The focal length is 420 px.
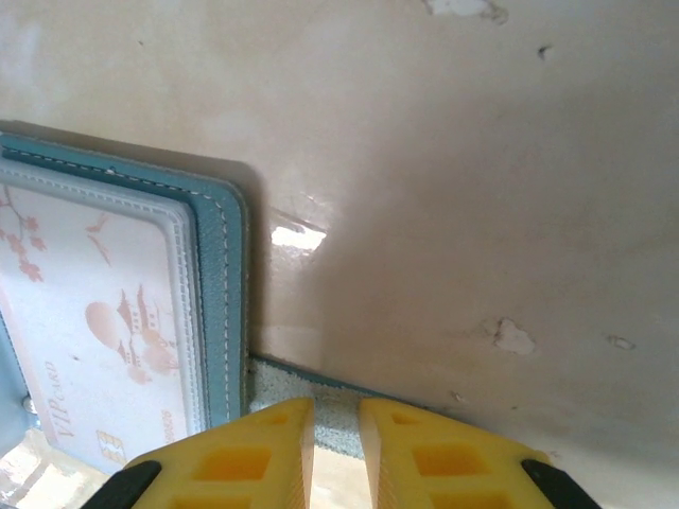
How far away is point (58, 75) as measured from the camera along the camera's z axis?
0.08m

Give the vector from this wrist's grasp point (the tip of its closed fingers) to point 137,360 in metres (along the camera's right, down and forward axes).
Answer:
(-0.047, -0.012, 0.002)

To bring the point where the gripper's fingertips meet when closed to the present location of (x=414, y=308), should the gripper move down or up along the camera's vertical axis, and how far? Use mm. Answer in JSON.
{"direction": "up", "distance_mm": 26}

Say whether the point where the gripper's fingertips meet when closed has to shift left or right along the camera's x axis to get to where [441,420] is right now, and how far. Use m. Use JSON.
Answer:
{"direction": "right", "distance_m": 0.018}

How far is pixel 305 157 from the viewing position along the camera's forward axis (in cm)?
7.1

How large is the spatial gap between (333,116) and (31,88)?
0.06 metres

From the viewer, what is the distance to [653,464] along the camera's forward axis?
0.246 ft

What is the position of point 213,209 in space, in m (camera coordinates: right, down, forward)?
(-0.023, -0.009, 0.076)

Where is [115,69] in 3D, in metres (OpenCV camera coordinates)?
(-0.041, -0.034, 0.075)

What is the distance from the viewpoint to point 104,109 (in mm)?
79

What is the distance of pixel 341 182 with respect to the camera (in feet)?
0.23

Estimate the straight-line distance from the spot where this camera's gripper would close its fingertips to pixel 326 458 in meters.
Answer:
0.02

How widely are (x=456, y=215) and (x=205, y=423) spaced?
0.250 ft

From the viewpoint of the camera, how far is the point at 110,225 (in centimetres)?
8.1

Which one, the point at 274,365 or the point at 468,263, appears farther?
the point at 274,365

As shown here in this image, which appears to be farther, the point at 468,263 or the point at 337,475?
the point at 337,475

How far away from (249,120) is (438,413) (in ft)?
0.22

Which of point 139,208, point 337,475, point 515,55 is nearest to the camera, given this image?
point 515,55

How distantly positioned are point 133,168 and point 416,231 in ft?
0.18

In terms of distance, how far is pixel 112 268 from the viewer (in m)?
0.09

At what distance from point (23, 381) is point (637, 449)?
161 millimetres

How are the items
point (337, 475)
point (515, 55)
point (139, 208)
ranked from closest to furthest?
point (515, 55) → point (139, 208) → point (337, 475)

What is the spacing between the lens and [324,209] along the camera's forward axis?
74 mm

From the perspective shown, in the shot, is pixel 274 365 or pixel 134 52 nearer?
pixel 134 52

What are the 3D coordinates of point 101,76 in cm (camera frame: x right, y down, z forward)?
(-4.4, -3.4, 7.6)

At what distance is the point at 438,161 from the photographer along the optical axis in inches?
2.52

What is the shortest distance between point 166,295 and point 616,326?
8.2 centimetres
